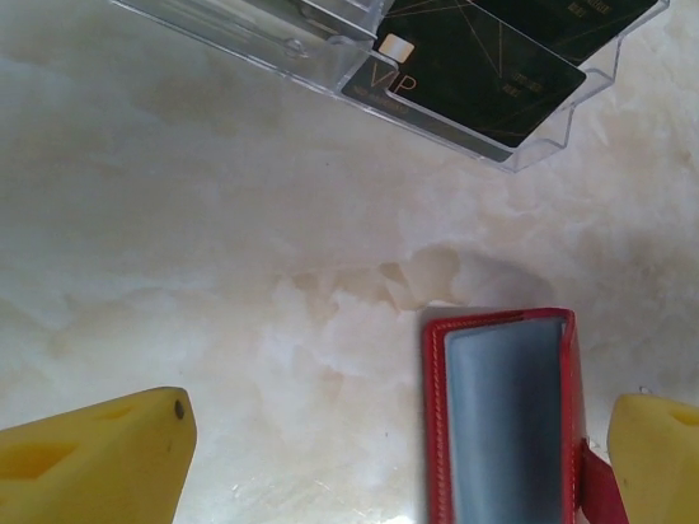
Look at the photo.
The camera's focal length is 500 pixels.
Question: Check whether the width of the sleeved VIP card at (470, 69) is under 2 centimeters. Format: JSON
Answer: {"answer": false}

Question: Please give distance of the sleeved VIP card at (470, 69) from the wallet at (512, 464). In cm, please. Format: JSON
Answer: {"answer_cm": 15.9}

